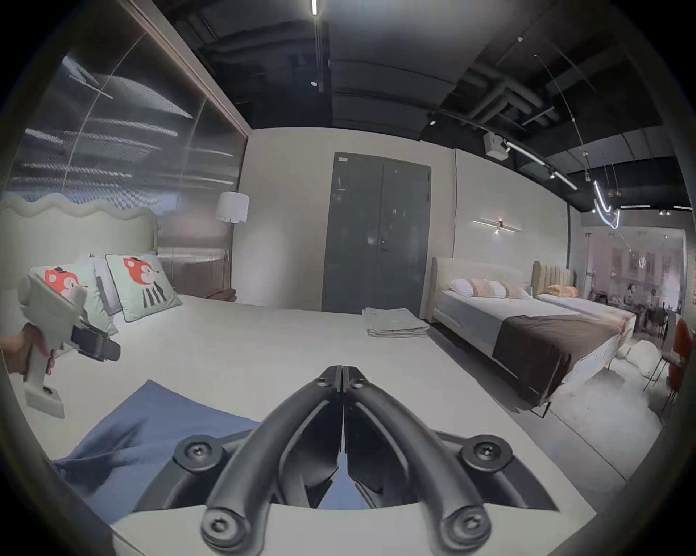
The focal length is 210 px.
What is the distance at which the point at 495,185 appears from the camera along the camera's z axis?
272.3cm

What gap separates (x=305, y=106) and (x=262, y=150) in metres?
1.00

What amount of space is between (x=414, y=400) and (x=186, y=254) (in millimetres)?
2257

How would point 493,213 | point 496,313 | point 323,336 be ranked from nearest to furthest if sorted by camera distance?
point 323,336
point 496,313
point 493,213

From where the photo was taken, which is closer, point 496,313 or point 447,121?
point 496,313

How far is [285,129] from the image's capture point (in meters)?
2.50

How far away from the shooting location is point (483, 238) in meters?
2.81

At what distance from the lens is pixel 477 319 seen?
170.5 centimetres

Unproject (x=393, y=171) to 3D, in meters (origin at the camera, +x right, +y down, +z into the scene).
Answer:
(0.652, -1.547, 2.657)

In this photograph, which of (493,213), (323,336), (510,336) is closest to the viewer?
(323,336)

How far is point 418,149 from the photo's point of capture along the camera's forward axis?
262.9 cm

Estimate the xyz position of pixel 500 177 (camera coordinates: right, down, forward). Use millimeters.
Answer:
(2716, -1800, 2710)

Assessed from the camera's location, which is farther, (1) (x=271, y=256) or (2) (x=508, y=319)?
(1) (x=271, y=256)

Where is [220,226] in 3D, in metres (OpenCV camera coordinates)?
(-1.645, -0.681, 2.267)

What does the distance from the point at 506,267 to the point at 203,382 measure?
382.7 centimetres

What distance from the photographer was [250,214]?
2.62 metres

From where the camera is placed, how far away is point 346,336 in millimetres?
894

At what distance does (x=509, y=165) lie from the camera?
2.72m

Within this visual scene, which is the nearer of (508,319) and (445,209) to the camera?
(508,319)

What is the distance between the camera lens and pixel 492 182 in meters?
2.71

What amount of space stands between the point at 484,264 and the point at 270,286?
10.405 ft

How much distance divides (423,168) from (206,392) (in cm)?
334.9

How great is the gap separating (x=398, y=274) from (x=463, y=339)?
1.25 m
